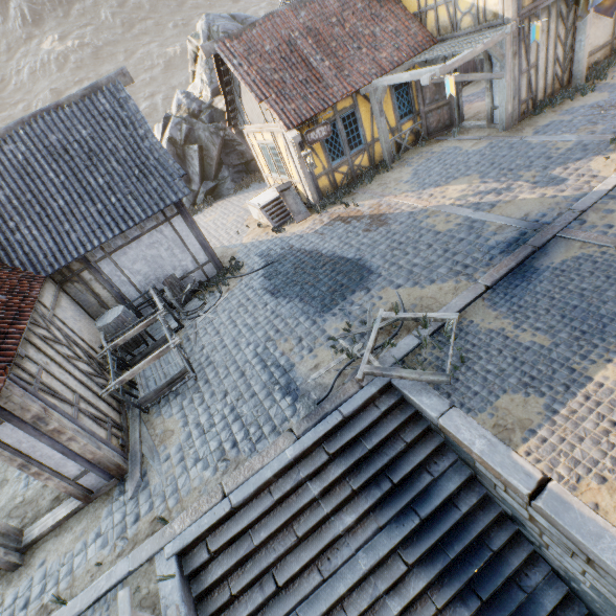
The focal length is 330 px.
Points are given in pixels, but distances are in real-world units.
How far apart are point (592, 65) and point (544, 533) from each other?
51.2ft

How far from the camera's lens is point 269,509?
530cm

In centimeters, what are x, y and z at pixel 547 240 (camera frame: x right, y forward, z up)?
(488, 700, 139)

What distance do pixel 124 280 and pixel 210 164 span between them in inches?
425

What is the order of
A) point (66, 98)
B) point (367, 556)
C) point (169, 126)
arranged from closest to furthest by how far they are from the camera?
point (367, 556)
point (66, 98)
point (169, 126)

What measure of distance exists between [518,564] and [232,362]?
612cm

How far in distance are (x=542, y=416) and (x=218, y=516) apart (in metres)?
4.95

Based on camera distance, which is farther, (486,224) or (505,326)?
(486,224)

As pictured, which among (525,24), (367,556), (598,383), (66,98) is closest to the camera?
(598,383)

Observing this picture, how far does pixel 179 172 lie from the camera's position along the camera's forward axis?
9.05 meters

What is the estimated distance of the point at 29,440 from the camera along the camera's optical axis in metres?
5.29

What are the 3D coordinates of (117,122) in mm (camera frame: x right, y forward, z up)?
(-5265, 9043, 5114)

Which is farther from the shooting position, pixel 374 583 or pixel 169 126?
pixel 169 126

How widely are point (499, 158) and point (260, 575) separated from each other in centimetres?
1199

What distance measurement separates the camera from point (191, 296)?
1080 centimetres

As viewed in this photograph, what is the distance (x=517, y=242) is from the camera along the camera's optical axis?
24.1 ft

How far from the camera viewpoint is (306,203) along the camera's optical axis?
12978 millimetres

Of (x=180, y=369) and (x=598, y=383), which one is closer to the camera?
(x=598, y=383)

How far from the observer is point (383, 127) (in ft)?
40.1

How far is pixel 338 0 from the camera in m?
11.7

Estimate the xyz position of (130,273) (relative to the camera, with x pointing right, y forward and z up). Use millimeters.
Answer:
(-5401, 9965, 1048)

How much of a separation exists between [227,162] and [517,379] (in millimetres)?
17961

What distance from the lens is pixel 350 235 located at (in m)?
10.2
